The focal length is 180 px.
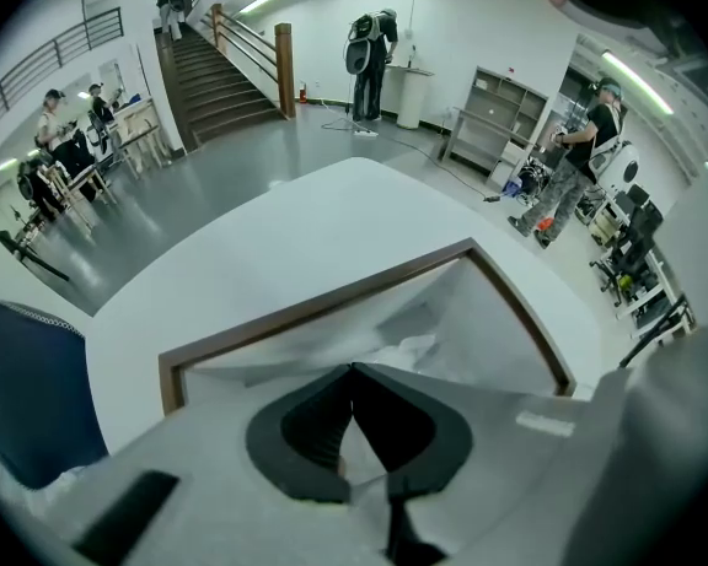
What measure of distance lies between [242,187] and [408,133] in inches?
81.42

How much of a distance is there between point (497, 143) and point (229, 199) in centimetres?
290.2

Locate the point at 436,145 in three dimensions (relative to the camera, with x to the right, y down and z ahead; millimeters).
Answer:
(1045, -1696, 1878)

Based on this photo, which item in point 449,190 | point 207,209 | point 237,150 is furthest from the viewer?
point 449,190

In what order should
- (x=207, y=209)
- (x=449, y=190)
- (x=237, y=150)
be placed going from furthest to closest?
(x=449, y=190) → (x=237, y=150) → (x=207, y=209)

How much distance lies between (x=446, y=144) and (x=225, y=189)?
2694 millimetres

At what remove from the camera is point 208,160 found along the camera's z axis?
1.221m

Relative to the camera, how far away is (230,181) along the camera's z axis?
1.039 meters

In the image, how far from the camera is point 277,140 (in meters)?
1.455

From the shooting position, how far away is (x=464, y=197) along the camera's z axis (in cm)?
162.2

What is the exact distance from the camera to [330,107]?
2.459 m

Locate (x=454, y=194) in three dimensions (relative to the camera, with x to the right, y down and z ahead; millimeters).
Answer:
(1000, -869, 1618)

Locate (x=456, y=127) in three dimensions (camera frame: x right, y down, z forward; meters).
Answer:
(1.327, -1.966, 1.761)

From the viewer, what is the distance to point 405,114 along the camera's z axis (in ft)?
6.157

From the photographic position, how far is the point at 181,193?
3.134 feet

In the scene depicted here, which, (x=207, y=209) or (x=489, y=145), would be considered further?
(x=489, y=145)

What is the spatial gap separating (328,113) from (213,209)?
253.0 centimetres

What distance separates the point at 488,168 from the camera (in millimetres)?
1923

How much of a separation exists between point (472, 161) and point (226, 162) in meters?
2.863

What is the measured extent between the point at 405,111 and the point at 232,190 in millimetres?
2358

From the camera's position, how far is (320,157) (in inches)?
50.24
